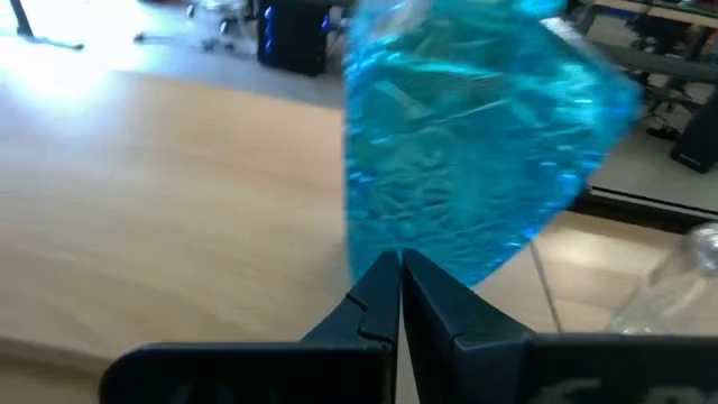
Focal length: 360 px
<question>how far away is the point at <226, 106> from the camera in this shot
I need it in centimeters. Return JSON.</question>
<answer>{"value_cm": 24.7}</answer>
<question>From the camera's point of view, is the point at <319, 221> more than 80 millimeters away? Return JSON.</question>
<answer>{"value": true}</answer>
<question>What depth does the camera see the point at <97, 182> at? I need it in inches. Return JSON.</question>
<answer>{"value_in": 6.7}</answer>
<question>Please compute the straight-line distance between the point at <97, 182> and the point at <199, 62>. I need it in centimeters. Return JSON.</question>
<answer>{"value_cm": 291.8}</answer>
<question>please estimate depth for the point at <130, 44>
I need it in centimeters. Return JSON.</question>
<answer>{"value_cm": 274.0}</answer>
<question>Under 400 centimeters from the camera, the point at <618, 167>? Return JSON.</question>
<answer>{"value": true}</answer>
